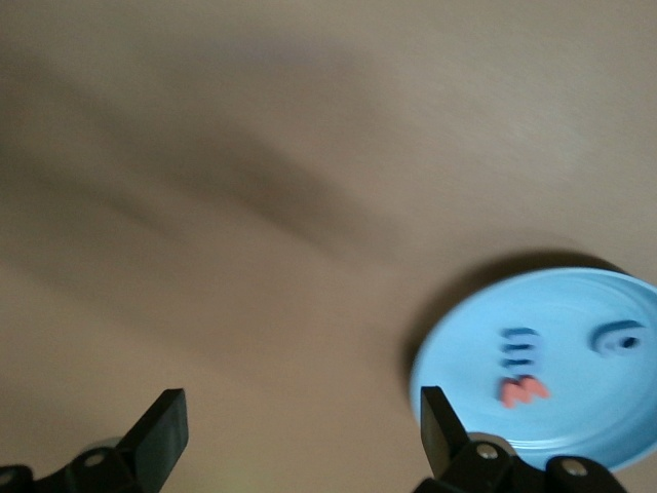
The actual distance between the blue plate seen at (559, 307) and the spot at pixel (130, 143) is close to 31.8 centimetres.
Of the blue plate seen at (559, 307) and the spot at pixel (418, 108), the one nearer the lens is the spot at pixel (418, 108).
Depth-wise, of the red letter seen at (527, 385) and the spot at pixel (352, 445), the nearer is the red letter seen at (527, 385).
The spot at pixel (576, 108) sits 23.3 centimetres from the camera.
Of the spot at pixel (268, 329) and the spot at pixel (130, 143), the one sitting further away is the spot at pixel (268, 329).
